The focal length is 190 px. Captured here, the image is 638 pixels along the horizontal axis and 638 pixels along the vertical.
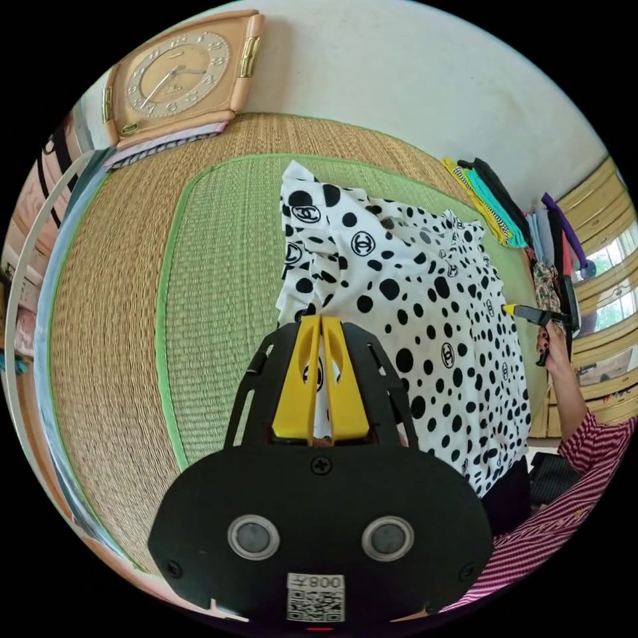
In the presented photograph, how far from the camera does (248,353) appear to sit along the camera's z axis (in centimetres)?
20.5

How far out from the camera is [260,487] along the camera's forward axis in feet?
0.131

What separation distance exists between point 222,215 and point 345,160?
0.322 m

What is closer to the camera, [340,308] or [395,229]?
[340,308]

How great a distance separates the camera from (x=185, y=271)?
0.202 metres

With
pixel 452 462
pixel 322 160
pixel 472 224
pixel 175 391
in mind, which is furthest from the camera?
pixel 472 224

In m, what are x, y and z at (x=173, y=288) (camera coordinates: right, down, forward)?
(-0.194, -0.047, 0.193)

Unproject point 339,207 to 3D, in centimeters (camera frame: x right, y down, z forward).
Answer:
(2.5, -17.6, 24.9)

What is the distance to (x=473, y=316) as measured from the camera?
0.333 m

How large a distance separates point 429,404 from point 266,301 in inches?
11.28

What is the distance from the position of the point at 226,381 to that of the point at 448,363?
0.344 m

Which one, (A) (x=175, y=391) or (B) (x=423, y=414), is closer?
(A) (x=175, y=391)

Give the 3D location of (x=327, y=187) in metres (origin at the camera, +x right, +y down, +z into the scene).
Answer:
(0.008, -0.209, 0.240)

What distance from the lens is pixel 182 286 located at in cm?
19.8

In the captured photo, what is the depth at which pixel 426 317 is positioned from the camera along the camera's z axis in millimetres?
289

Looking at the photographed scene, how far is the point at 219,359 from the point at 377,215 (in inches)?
13.66

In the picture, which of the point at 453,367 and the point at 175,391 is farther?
the point at 453,367

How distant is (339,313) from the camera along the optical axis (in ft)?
0.812

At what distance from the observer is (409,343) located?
0.268 metres

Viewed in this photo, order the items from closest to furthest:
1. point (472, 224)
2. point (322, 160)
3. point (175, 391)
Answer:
point (175, 391) → point (322, 160) → point (472, 224)

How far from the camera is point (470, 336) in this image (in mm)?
306

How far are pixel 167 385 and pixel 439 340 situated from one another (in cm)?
40.7

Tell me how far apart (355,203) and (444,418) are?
379 millimetres
